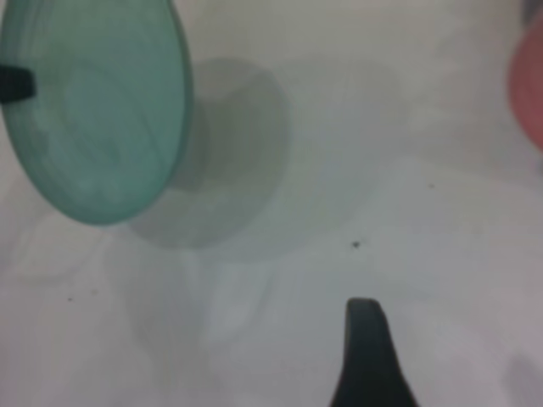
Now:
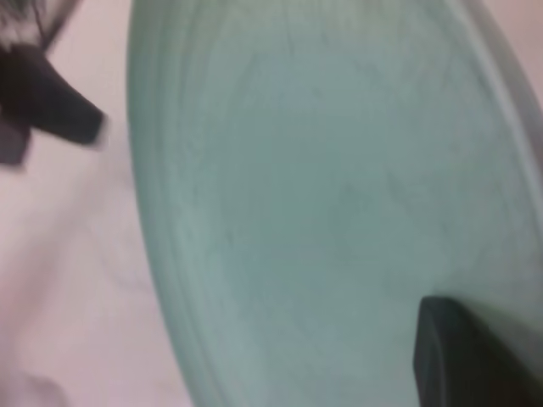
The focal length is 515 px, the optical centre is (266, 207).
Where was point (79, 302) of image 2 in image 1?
[33, 370]
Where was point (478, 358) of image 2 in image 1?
on the gripper
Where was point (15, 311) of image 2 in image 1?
out of view
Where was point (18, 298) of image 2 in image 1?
out of view
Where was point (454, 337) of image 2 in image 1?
on the gripper
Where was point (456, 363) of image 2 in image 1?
on the gripper
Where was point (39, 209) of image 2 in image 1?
out of view
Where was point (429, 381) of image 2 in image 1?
on the gripper
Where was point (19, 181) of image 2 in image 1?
out of view
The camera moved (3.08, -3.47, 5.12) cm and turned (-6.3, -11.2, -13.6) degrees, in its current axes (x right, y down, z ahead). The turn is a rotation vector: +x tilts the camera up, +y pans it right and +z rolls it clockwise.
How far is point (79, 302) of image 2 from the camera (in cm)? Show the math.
Match in image 1: (33, 370)
Lens distortion: small
With the camera's turn undone = (33, 370) rotated by (6.3, 11.2, 13.6) degrees = (127, 259)
Shift in x = 127 - 79 = 48 px
Pixels from centre = 127 - 266 = -139 px
Depth = (focal length * move right - pixels from centre * move ahead) / shift = (515 * 3.08 - (-139) * 5.12) / 48 = (1586.2 - (-711.68)) / 48 = 2297.88 / 48 = 47.9 cm
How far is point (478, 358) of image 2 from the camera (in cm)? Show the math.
Match in image 1: it moves with the camera, so can't triangulate
Depth by eye ~ 9.6 cm
